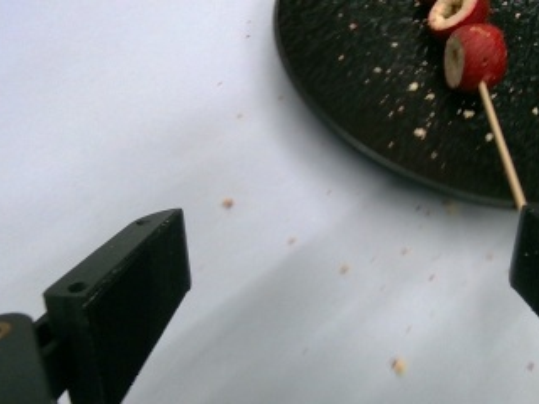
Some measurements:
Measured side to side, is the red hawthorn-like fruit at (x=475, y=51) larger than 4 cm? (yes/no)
No.
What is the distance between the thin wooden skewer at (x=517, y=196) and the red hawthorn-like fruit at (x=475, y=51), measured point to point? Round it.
Around 7 cm.
